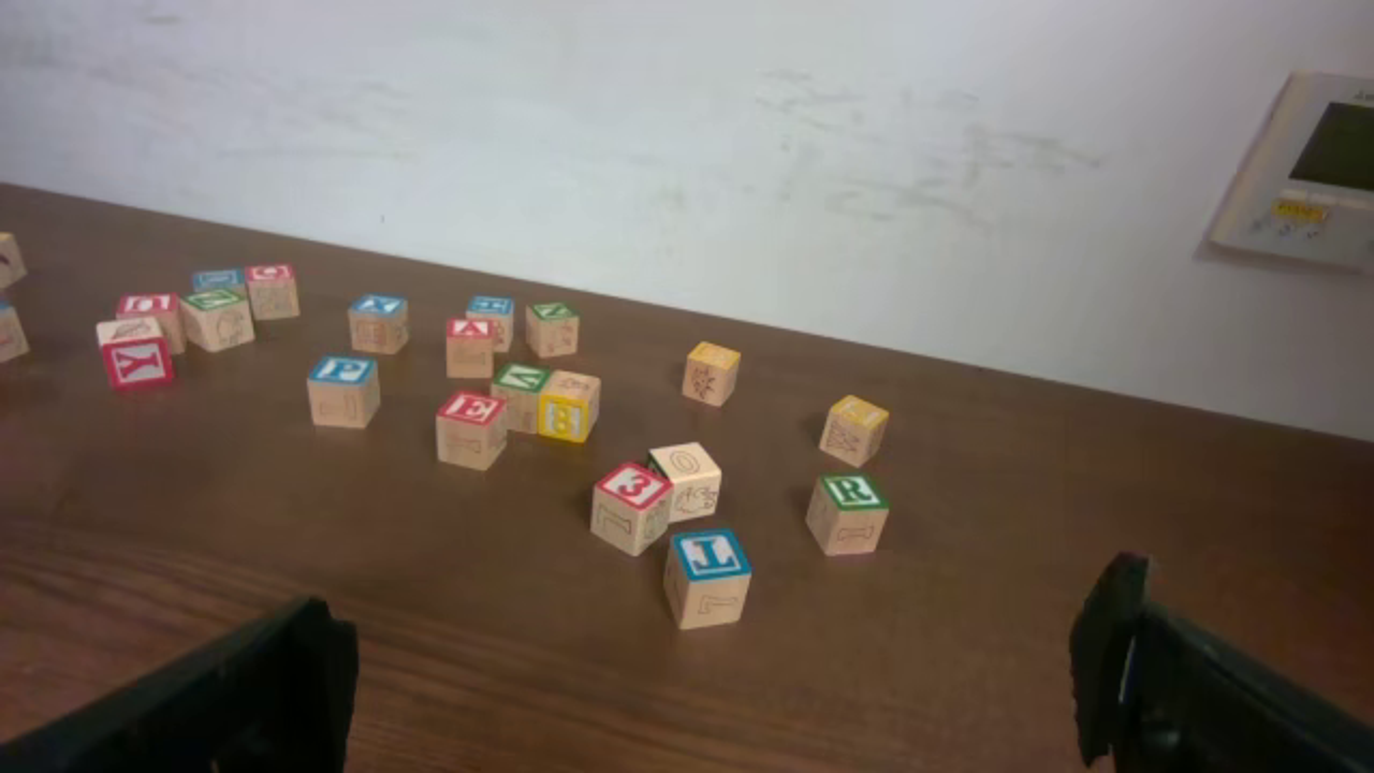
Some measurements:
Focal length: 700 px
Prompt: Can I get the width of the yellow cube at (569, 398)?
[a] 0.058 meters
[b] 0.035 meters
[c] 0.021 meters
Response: b

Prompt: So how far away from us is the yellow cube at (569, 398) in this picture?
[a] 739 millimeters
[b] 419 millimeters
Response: b

